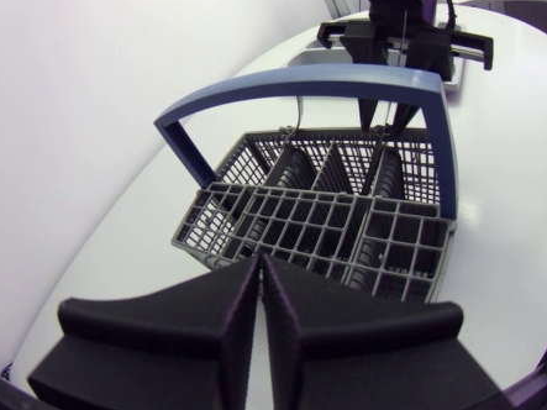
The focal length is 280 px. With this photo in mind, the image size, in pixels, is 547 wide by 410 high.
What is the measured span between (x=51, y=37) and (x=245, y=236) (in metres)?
0.653

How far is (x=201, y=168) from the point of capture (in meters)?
0.255

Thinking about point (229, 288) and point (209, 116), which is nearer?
point (229, 288)

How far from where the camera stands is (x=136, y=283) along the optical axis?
0.409m

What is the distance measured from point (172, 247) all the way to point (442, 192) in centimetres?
39.6

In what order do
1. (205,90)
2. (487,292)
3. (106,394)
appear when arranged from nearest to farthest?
(106,394), (205,90), (487,292)

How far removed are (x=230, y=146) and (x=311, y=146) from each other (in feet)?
0.984

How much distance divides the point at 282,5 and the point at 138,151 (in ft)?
2.602

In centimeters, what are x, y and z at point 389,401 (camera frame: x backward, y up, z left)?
(-3.0, -2.8, -1.7)

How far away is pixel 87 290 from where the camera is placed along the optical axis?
456 millimetres

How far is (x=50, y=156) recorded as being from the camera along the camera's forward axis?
48.2 centimetres

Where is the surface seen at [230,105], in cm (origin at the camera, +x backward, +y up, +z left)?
(-66.3, 24.8, 10.7)

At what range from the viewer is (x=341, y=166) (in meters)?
0.263

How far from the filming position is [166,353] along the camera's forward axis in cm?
3.7

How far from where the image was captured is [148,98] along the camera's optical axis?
64.1 centimetres

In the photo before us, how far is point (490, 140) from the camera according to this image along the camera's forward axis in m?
0.285

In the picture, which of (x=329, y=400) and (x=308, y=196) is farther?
(x=308, y=196)

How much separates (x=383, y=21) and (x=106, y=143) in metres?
0.645

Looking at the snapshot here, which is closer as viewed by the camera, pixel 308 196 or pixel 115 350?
pixel 115 350

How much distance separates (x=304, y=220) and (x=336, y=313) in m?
0.165

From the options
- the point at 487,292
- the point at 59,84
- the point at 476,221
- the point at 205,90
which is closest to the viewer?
the point at 205,90

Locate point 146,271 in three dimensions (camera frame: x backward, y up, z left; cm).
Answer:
(-41.8, -11.1, 20.7)

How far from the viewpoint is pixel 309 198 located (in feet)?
0.688
